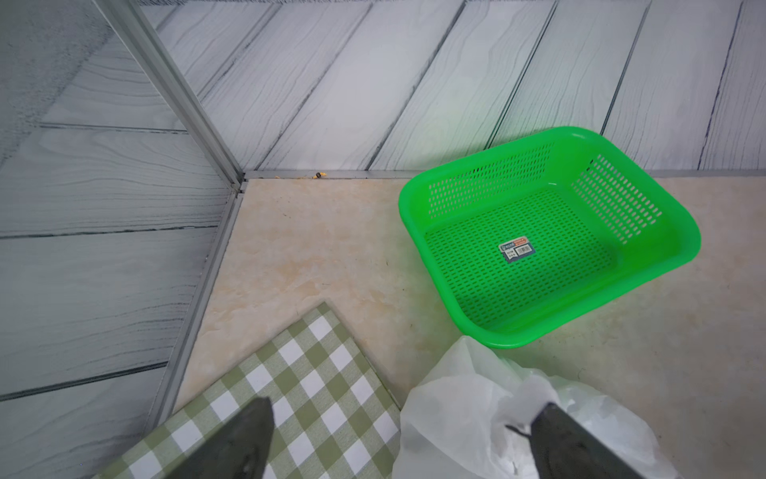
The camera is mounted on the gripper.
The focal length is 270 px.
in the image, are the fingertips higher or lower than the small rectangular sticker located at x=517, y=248 In the image, the fingertips appear lower than the small rectangular sticker located at x=517, y=248.
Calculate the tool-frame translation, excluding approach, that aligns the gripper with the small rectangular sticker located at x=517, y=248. It's 20.8 centimeters to the right and 10.5 centimeters down in the gripper's frame.
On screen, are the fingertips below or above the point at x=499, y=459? The fingertips appear above the point at x=499, y=459 in the picture.
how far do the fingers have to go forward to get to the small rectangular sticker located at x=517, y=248 Something like 33.8 centimeters.
